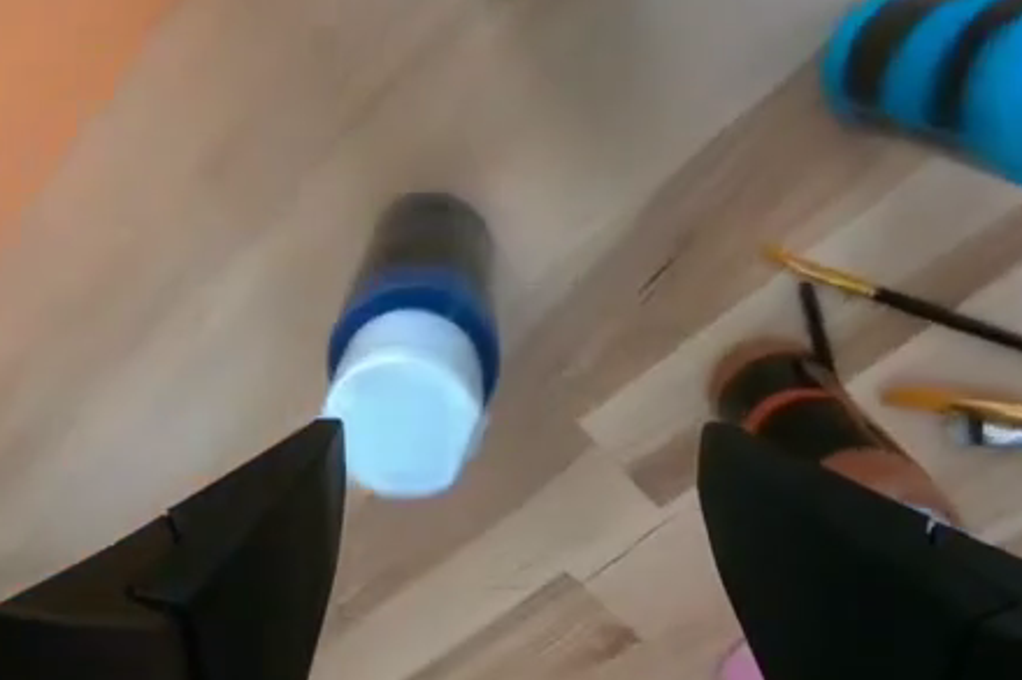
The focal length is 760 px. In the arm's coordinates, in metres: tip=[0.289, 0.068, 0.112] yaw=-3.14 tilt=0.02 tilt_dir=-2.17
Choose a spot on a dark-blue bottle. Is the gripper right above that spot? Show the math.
Dark-blue bottle: at (407, 349)
Spot straight below the gripper: (506, 384)
Error right in the picture: about -0.017 m
Error up in the picture: about 0.012 m
Picture right, in the arm's axes = (cos(yaw), sin(yaw)) = (cos(-3.14), sin(-3.14)) = (-1.000, -0.002)
Picture up, in the arm's axes = (-sin(yaw), cos(yaw)) = (0.002, -1.000)
Move = error right * picture right + error up * picture up = -0.017 * (-1.000, -0.002) + 0.012 * (0.002, -1.000) = (0.017, -0.012) m
New position = tip + move = (0.289, 0.068) + (0.017, -0.012) = (0.306, 0.056) m
Distance to move = sqrt(0.017^2 + (-0.012)^2) = 0.021 m
Lined up (within 0.02 m)? 0.021 >= 0.02, so no
